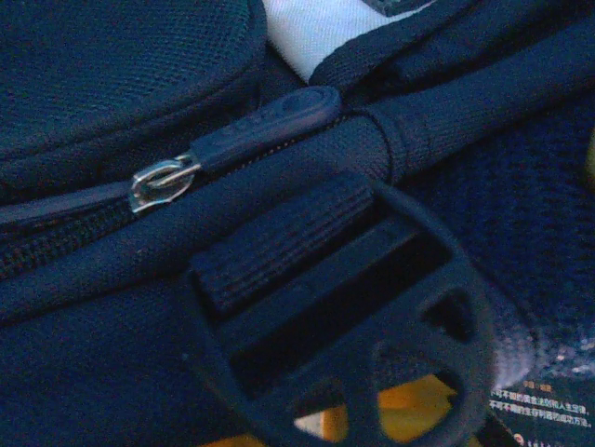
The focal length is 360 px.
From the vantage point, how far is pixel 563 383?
0.688 feet

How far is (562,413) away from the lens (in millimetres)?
203

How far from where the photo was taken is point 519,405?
203 mm
